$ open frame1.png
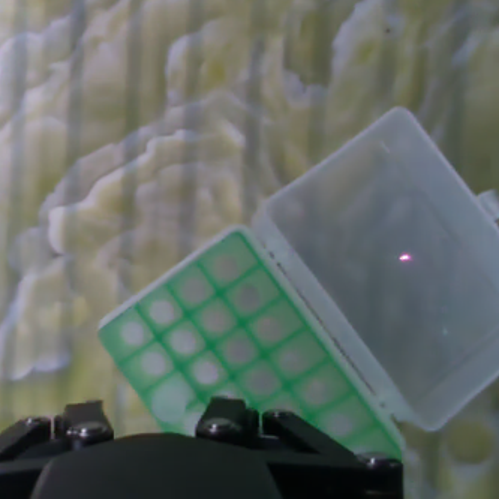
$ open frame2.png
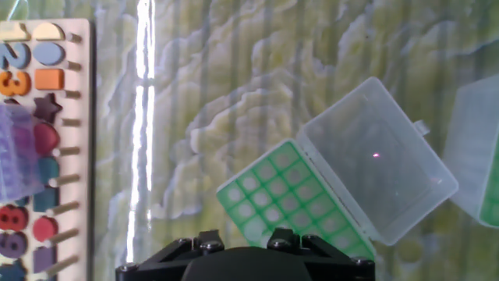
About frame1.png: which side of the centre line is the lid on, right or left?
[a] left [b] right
b
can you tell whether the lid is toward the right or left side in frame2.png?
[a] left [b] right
b
